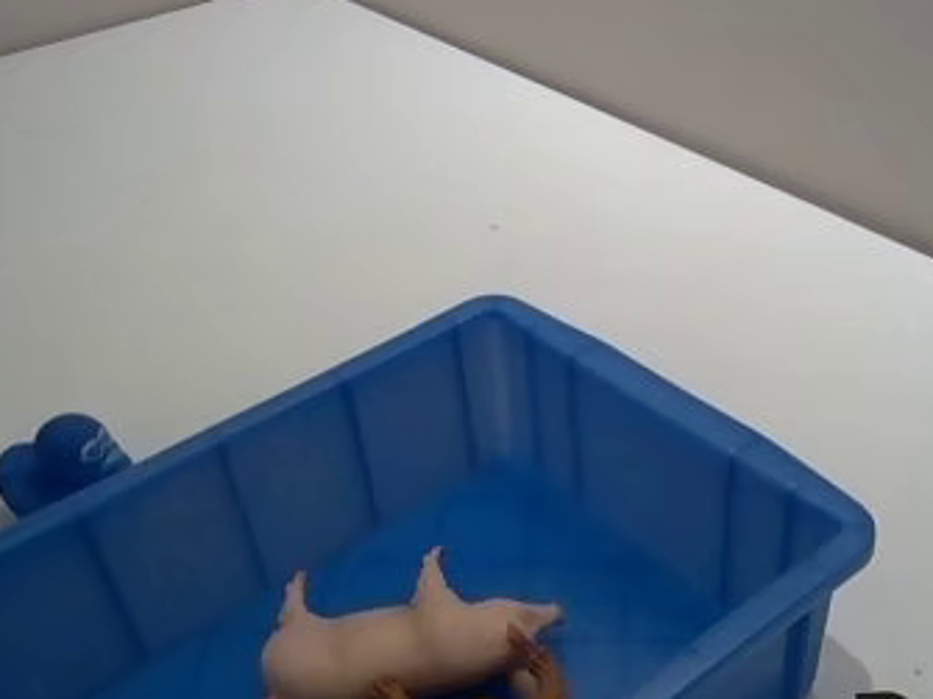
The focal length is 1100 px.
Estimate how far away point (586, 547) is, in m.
0.401
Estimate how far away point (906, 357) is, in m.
0.488
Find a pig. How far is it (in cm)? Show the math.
Position in the image: (327, 666)
Edge pixels: (261, 658), (552, 604)
Size in the image = √((552 − 261)² + (658 − 604)²) = 296 px
Actual size ≈ 9.1 cm
Distance = focal length × actual size ÷ size in the image = 1100 × 9.1 ÷ 296 = 33.8 cm
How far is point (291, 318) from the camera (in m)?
0.532
